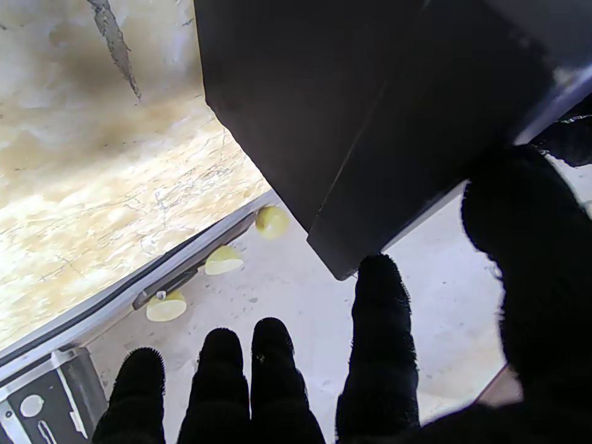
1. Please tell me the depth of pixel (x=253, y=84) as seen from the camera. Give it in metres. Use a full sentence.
The distance from the camera to pixel (x=253, y=84) is 0.156 m.
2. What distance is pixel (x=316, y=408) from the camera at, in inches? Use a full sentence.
Pixel (x=316, y=408) sits 12.8 in from the camera.
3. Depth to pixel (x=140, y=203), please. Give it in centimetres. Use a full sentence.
Pixel (x=140, y=203) is at a depth of 27.5 cm.
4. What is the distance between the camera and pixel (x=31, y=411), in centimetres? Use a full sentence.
In camera coordinates, pixel (x=31, y=411) has a depth of 33.9 cm.
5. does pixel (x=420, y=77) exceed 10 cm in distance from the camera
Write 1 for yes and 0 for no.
0
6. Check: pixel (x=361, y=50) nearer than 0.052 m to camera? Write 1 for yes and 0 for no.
0
